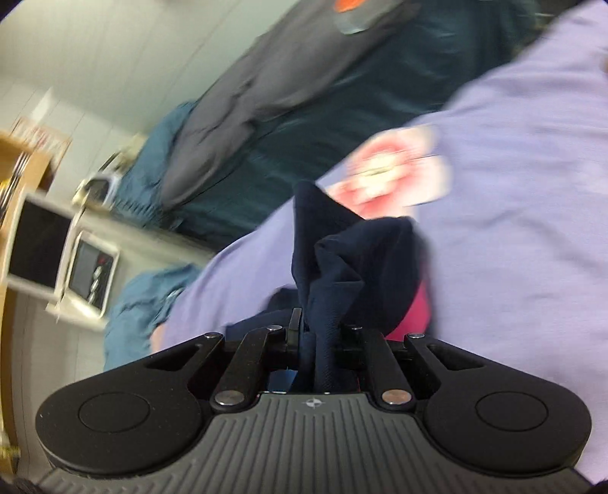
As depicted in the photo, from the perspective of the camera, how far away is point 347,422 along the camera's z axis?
49 millimetres

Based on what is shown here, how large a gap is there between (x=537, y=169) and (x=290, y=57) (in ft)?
1.887

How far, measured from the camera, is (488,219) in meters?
0.188

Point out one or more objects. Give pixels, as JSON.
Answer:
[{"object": "white box", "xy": [61, 247]}]

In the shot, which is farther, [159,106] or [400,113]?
[159,106]

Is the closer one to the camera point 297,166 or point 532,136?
point 532,136

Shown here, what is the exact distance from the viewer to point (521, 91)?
0.598ft

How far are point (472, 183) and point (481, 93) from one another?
0.352ft

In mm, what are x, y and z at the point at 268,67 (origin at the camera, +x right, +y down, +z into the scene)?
(-125, -488, 656)

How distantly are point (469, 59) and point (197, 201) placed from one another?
1.054 metres

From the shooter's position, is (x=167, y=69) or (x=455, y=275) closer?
(x=455, y=275)

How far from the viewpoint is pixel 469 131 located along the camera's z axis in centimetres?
21.9

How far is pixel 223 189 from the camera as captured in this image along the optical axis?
987 millimetres

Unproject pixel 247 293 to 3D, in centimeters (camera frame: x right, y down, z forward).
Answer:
(-8.7, 6.3, 36.4)

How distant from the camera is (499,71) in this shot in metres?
0.204

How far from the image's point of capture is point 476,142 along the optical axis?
0.692 feet

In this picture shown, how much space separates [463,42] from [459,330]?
515mm

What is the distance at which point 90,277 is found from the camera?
697 millimetres
